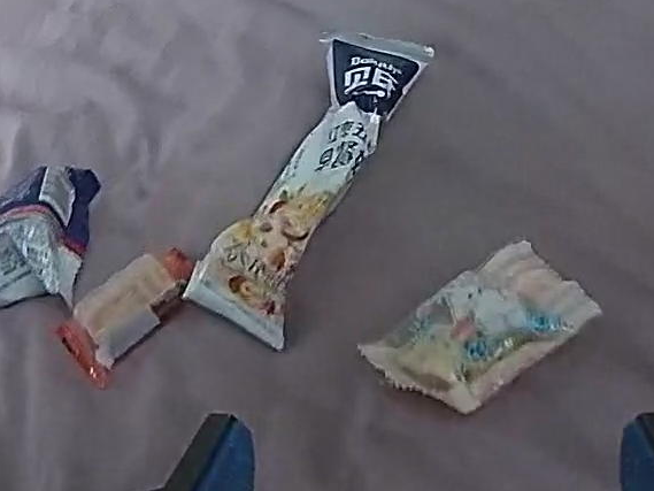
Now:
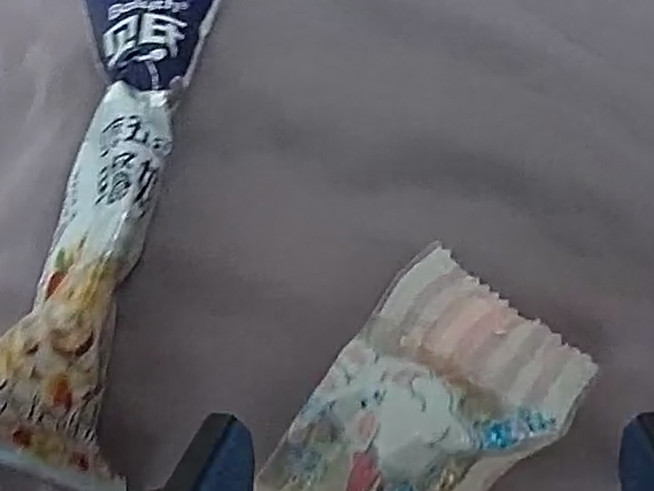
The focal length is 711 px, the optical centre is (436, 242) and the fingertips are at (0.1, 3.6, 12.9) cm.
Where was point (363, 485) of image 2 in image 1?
[458, 340]
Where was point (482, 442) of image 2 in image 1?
[532, 325]
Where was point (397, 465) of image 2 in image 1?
[484, 323]
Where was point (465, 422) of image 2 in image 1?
[525, 313]
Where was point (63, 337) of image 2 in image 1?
[290, 226]
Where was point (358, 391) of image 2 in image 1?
[467, 289]
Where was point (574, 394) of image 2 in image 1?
[585, 318]
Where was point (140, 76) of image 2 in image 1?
[365, 103]
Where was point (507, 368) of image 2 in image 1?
[551, 299]
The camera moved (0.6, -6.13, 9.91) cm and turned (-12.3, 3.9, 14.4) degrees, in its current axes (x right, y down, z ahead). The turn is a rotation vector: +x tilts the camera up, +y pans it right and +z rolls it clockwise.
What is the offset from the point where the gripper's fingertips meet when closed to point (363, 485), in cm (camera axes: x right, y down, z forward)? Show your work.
Match in image 1: (458, 340)
Lens distortion: small
With the camera's turn undone = (458, 340) rotated by (12.3, -3.9, -14.4) degrees = (414, 186)
Parallax in y = 186 - 485 = -299 px
Pixels from centre = 186 - 242 = -56 px
Depth = (focal length * move down - pixels from centre * move ahead) / parallax = (711 * (-6.13) - (-56) * 9.91) / (-299) = (-4358.43 - (-554.96)) / (-299) = -3803.47 / (-299) = 12.7 cm
Right of the camera ≈ -1.4 cm
Down from the camera ≈ 4.6 cm
Offset = (right, down, depth) - fingertips = (-1.4, 4.6, 12.7) - (0.1, 3.6, 12.9) = (-1.5, 1.0, -0.2) cm
Would closing now pinch that exact spot? yes
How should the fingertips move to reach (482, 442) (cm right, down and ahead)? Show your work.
Match in image 1: (532, 325)
Lens distortion: small
With the camera's turn undone = (532, 325) rotated by (12.3, -3.9, -14.4) degrees = (482, 153)
Parallax in y = 153 - 442 = -289 px
Pixels from centre = 153 - 242 = -89 px
Depth = (focal length * move down - pixels from centre * move ahead) / parallax = (711 * (-6.13) - (-89) * 9.91) / (-289) = (-4358.43 - (-881.99)) / (-289) = -3476.44 / (-289) = 12.0 cm
Right of the camera = (x - centre x) * depth / focal length = (482 - 436) * 12.0 / 711 = 0.8 cm
Down from the camera = (y - centre y) * depth / focal length = (442 - 242) * 12.0 / 711 = 3.4 cm
Offset = (right, down, depth) - fingertips = (0.8, 3.4, 12.0) - (0.1, 3.6, 12.9) = (0.7, -0.2, -0.9) cm
Would closing now pinch that exact spot? yes
